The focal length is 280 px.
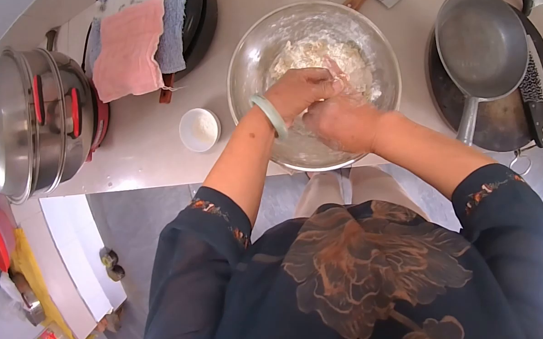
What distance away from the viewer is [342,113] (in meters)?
0.361

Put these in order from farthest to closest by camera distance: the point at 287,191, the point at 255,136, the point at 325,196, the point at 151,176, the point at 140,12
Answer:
1. the point at 287,191
2. the point at 325,196
3. the point at 151,176
4. the point at 140,12
5. the point at 255,136

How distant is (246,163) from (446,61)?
0.417m

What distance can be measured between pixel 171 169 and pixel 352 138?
0.470 metres

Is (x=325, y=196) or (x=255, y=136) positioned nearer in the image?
(x=255, y=136)

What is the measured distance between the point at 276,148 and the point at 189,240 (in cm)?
29.6

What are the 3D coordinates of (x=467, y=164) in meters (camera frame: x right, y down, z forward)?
(0.214, -0.004, 0.253)

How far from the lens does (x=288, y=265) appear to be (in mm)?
236

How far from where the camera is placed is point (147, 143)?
0.651 metres

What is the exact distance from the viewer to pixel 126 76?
44.7 cm

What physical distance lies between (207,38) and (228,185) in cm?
35.1

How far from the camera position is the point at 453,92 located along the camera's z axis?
1.426ft

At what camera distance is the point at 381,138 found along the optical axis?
339 millimetres

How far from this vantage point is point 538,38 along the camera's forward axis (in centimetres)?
34.1

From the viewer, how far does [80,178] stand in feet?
2.404

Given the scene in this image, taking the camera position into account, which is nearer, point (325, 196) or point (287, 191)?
point (325, 196)

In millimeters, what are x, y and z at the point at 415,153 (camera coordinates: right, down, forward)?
(174, -19, 307)

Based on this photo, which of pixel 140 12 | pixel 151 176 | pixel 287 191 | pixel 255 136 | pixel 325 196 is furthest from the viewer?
pixel 287 191

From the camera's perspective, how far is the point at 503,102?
1.329 ft

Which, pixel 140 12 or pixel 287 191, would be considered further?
pixel 287 191

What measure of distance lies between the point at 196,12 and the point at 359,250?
0.469 m

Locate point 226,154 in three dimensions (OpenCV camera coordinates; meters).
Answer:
(-0.056, -0.018, 0.348)

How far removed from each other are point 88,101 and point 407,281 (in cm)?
67.0
